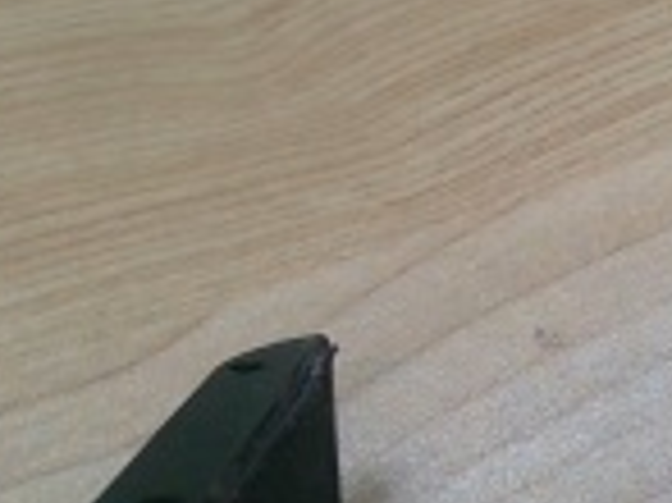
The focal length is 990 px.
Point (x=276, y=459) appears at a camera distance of 3.0 inches.
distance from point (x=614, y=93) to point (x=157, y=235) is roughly 2.5 inches
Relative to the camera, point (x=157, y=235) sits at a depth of 5.3 inches.
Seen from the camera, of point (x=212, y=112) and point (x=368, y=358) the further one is point (x=212, y=112).
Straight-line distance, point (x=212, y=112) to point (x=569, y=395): 2.6 inches.
